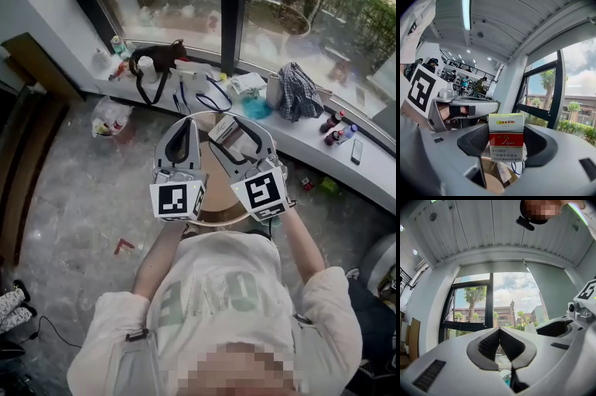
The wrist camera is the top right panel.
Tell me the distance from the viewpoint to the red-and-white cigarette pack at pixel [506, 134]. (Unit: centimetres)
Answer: 7.7 centimetres
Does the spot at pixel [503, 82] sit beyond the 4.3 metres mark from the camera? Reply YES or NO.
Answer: NO
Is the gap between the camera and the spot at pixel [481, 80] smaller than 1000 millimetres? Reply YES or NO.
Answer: NO
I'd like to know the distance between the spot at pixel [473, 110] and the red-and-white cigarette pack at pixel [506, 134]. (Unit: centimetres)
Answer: 6.8 centimetres
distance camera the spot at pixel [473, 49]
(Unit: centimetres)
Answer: 196.0 centimetres
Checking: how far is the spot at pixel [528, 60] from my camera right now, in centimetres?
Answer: 126.0 centimetres
